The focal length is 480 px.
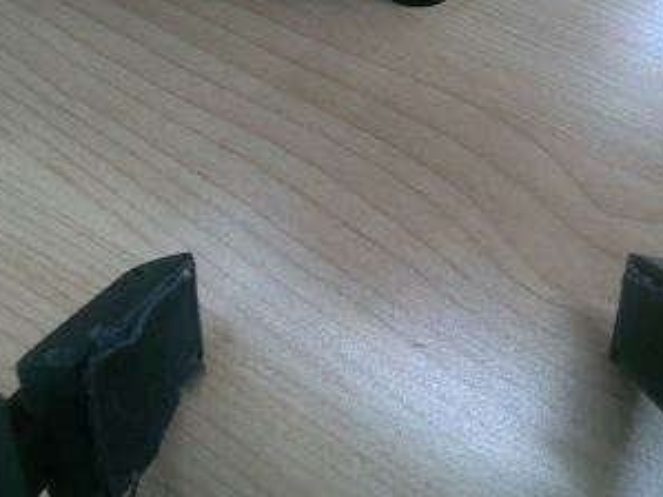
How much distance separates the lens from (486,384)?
98 mm

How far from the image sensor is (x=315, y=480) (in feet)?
0.30

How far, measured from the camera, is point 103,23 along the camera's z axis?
0.512 feet

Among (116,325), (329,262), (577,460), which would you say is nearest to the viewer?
(116,325)

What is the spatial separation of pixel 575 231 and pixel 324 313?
6.3cm

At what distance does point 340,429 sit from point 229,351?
1.13 inches

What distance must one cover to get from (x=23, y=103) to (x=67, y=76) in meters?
0.01

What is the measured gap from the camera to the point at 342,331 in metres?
0.10

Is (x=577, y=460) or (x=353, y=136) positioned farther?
(x=353, y=136)

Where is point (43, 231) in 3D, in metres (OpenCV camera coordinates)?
(-0.070, -0.004, 0.122)

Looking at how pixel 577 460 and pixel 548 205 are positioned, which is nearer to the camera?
pixel 577 460

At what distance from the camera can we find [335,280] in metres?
0.11

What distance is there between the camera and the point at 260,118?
13.4 cm

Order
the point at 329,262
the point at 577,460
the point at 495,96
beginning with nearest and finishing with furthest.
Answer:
the point at 577,460, the point at 329,262, the point at 495,96

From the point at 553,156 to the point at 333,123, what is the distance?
0.194ft

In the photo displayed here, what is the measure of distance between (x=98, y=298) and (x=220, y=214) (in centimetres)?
5.0

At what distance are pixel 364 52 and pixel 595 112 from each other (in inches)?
2.70

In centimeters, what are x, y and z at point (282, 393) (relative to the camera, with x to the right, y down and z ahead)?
(-1.0, 3.0, 10.0)

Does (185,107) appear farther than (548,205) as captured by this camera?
Yes

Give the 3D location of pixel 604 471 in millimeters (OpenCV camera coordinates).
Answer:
(53, 43, 89)

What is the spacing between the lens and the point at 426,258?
0.366ft

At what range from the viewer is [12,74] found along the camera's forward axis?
0.483 feet

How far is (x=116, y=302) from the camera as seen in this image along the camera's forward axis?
73mm
